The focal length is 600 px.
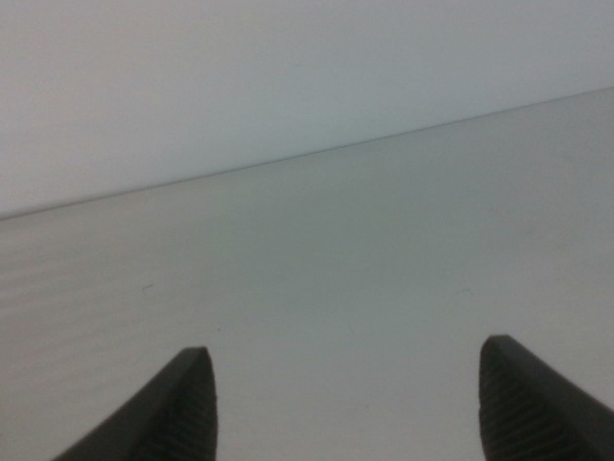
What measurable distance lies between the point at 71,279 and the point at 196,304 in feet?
0.37

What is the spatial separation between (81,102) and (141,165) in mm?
89

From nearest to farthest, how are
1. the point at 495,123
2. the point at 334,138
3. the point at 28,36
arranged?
1. the point at 28,36
2. the point at 334,138
3. the point at 495,123

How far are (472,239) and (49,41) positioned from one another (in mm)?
401

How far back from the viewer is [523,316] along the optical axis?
514 mm

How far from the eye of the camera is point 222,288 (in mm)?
527

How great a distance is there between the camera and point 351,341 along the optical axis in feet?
1.62

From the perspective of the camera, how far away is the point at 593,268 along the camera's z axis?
0.55 m

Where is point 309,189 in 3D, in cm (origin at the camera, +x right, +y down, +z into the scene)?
(0.3, -4.2, 61.1)

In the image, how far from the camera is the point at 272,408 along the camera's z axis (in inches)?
17.78

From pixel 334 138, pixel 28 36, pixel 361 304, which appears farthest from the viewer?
pixel 334 138

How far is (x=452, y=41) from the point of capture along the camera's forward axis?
0.59 metres

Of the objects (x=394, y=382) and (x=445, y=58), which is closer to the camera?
(x=394, y=382)

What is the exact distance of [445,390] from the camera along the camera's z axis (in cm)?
46.4

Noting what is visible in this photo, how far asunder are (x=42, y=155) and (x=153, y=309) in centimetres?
16.6

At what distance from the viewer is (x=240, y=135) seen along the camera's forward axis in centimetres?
58.7

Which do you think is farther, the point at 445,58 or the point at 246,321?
the point at 445,58

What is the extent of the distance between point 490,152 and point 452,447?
0.35 meters

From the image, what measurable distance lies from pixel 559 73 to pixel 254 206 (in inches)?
15.38

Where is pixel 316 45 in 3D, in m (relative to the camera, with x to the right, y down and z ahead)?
(0.008, -0.166, 0.537)

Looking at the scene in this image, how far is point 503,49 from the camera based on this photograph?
0.63 meters

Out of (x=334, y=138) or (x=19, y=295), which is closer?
(x=19, y=295)

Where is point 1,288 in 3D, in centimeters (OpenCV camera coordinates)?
(-25.9, 5.0, 52.5)
